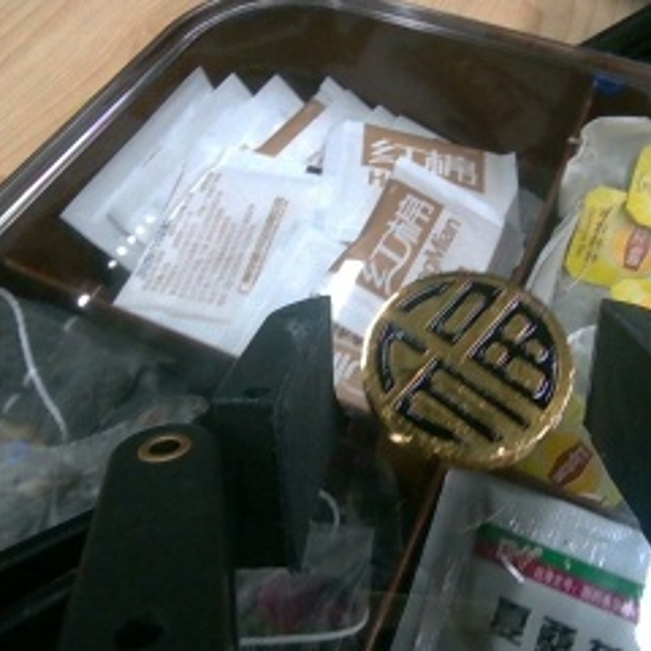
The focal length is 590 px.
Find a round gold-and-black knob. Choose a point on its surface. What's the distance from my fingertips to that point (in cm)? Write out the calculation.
Where the fingertips would meet: at (463, 359), depth ~ 11.2 cm
Round gold-and-black knob: at (467, 370), depth ~ 8.9 cm
Ahead = object depth - fingertip depth = 8.9 - 11.2 = -2.3 cm
Right of the fingertips ~ -0.1 cm
Down from the fingertips ~ 0.0 cm
Total distance = sqrt(ahead**2 + right**2 + down**2) = sqrt((-2.3)**2 + (-0.1)**2 + 0.0**2) = 2.3 cm
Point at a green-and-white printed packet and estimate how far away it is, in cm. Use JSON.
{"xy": [538, 570], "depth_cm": 11.3}
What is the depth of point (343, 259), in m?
0.163
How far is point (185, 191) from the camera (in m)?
0.179
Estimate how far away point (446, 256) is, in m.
0.176
